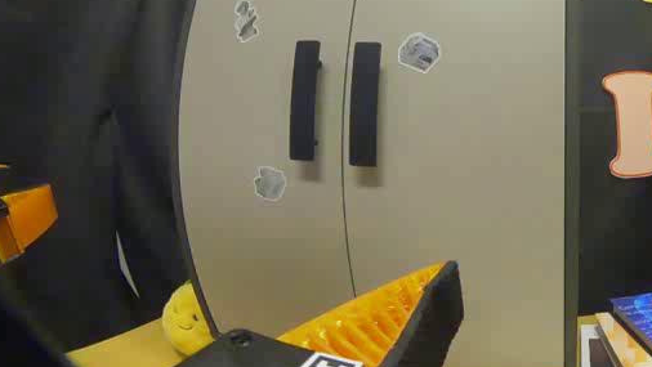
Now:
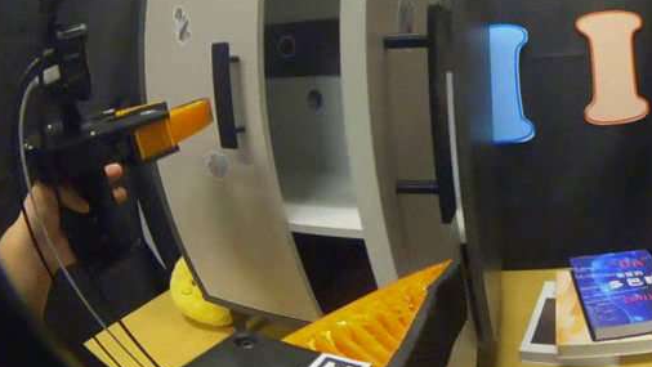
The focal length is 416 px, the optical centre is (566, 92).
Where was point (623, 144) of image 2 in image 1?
[644, 197]
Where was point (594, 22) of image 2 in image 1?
[618, 81]
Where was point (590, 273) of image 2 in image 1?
[637, 310]
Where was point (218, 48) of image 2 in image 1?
[305, 46]
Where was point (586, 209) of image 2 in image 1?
[607, 259]
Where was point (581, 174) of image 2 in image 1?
[608, 225]
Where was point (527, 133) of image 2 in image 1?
hidden
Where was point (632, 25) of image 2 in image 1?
out of view
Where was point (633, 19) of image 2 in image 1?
out of view
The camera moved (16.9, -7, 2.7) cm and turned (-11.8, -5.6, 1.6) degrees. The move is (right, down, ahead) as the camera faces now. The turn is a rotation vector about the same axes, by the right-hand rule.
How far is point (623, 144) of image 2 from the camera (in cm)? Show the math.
Match in image 1: (644, 197)
Lens distortion: too large to triangulate
Depth by eye: about 106.5 cm
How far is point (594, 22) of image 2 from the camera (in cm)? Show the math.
Match in image 1: (618, 81)
Lens distortion: too large to triangulate
Depth by eye: about 104.2 cm
